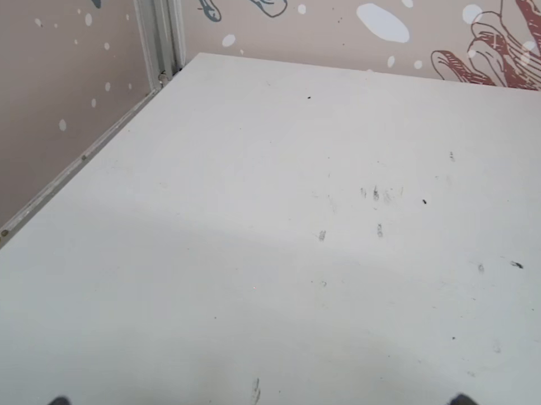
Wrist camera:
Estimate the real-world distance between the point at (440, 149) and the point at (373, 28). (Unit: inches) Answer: 7
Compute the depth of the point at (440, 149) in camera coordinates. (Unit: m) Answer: 0.33
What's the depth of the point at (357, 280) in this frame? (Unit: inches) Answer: 9
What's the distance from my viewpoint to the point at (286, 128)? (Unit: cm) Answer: 35
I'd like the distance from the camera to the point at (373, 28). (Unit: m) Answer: 0.44
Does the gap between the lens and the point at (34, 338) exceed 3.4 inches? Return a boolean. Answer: True
